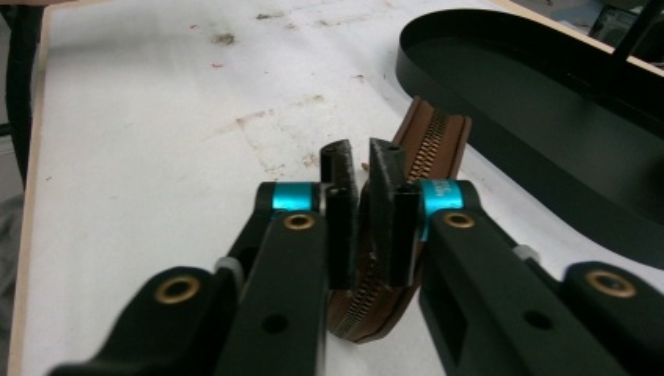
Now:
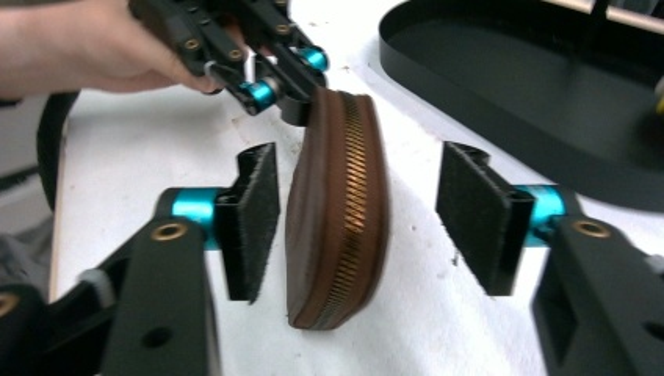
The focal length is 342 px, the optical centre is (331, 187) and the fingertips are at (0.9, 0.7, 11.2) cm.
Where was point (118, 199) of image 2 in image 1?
[104, 199]
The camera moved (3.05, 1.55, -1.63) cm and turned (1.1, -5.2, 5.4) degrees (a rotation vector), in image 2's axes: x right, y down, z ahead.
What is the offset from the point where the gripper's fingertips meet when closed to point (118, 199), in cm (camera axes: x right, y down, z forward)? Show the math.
Match in image 1: (104, 199)
Lens distortion: small
With the camera's turn undone = (104, 199) rotated by (-1.1, 5.2, -5.4) degrees = (148, 224)
Disparity in x = 148 - 118 = 30 px
Pixels from centre = 148 - 331 = -183 px
Depth = (focal length * move right - pixels from centre * move ahead) / disparity = (342 * 3.05 - (-183) * (-1.63)) / 30 = (1043.1 - 298.29) / 30 = 744.81 / 30 = 24.8 cm
Right of the camera ≈ -15.7 cm
Down from the camera ≈ 0.9 cm
Offset = (right, down, depth) - fingertips = (-15.7, 0.9, 24.8) - (0.9, 0.7, 11.2) = (-16.6, 0.2, 13.6) cm
Between the fingers? no
